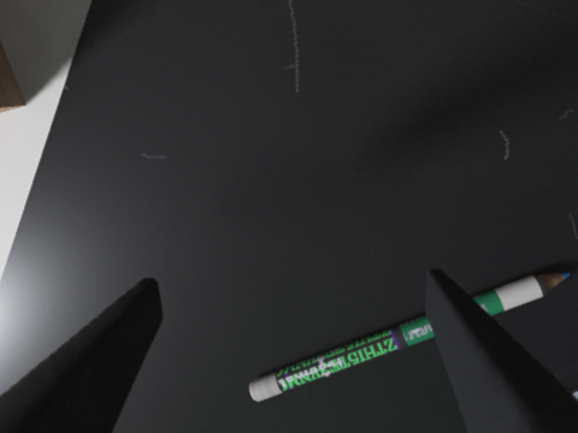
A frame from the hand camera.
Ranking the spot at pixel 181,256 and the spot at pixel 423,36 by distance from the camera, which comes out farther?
The spot at pixel 181,256 is further.
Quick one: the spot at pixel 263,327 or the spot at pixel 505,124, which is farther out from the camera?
The spot at pixel 263,327 is the more distant one.
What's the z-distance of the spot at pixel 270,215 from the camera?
About 189 millimeters.
